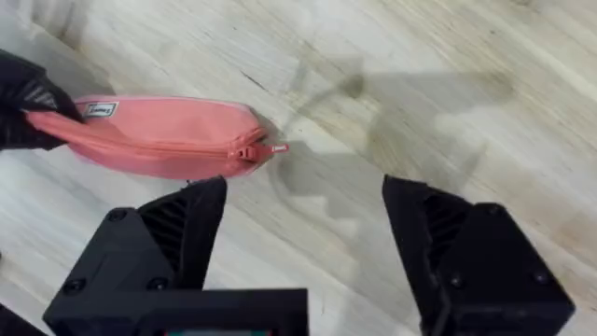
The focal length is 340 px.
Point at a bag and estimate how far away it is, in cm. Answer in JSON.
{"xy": [169, 138], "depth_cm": 32.2}
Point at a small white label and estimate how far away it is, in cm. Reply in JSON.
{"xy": [100, 110], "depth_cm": 35.5}
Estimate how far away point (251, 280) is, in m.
0.421
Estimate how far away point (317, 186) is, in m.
0.390
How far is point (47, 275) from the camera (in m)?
0.451
